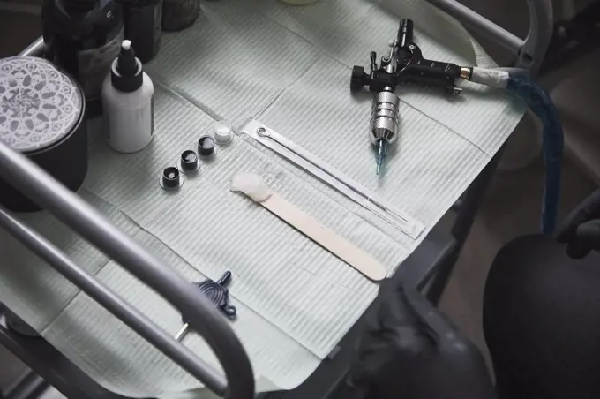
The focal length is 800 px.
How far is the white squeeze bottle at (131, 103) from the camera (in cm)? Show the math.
Edge pixels: (127, 39), (127, 153)
Real size ≈ 10.9 cm
Size in the image = 153 - 39 = 114 px
Distance = focal length * real size / size in the image = 800 * 10.9 / 114 = 76.5 cm
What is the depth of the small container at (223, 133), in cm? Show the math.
Edge pixels: (223, 121), (223, 146)
Real size ≈ 2.6 cm
Size in the image = 146 - 121 = 25 px
Distance = focal length * real size / size in the image = 800 * 2.6 / 25 = 83.2 cm
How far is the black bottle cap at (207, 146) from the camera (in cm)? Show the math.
Edge pixels: (206, 135), (206, 158)
Real size ≈ 2.3 cm
Size in the image = 158 - 135 = 23 px
Distance = focal length * real size / size in the image = 800 * 2.3 / 23 = 80.0 cm
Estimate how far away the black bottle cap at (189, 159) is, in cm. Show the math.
Edge pixels: (189, 149), (189, 172)
Real size ≈ 2.3 cm
Size in the image = 172 - 149 = 23 px
Distance = focal length * real size / size in the image = 800 * 2.3 / 23 = 80.0 cm
